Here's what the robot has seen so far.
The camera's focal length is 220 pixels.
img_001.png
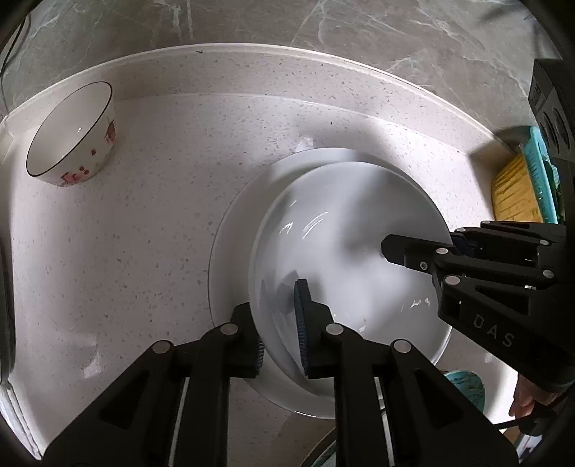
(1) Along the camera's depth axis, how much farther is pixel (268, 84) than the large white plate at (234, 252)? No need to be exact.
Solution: Roughly 84 mm.
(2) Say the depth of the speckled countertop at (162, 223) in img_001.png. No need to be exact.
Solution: Its depth is about 166 mm.
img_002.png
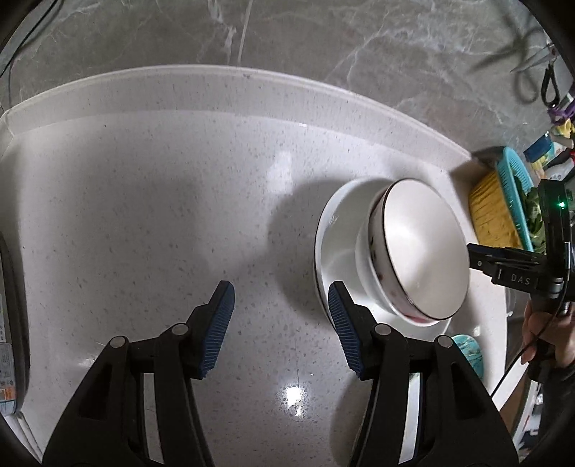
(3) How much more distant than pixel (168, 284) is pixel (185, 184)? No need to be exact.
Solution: About 38 mm further away.
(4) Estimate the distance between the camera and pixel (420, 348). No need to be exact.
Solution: 68 mm or so.
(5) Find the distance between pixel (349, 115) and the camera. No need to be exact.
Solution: 285 mm.
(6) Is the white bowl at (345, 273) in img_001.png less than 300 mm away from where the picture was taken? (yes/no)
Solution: Yes
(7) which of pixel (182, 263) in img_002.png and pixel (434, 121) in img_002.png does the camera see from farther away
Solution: Pixel (434, 121) in img_002.png is further.
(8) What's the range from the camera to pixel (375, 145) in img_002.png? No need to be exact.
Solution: Approximately 337 mm.
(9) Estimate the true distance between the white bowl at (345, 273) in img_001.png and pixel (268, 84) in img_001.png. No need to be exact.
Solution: Around 218 mm, point to point.
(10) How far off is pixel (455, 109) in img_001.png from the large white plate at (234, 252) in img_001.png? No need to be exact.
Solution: My estimate is 348 mm.
